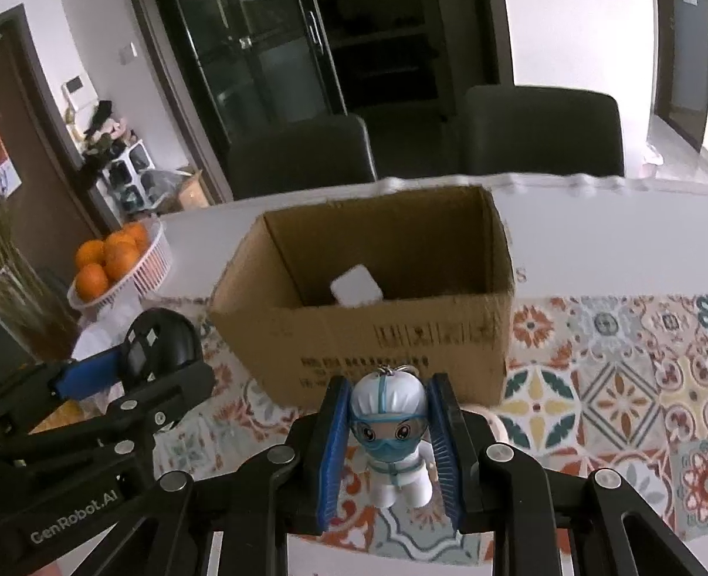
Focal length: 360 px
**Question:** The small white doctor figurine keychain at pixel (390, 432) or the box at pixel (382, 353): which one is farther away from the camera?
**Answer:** The box.

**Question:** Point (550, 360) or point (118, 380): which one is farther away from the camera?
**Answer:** Point (550, 360).

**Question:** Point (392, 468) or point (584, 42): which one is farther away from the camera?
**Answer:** Point (584, 42).

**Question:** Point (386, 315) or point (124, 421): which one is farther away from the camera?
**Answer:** Point (386, 315).

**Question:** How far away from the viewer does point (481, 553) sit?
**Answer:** 22.0cm.

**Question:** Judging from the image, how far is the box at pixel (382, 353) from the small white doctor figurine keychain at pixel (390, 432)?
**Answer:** 16.1cm.

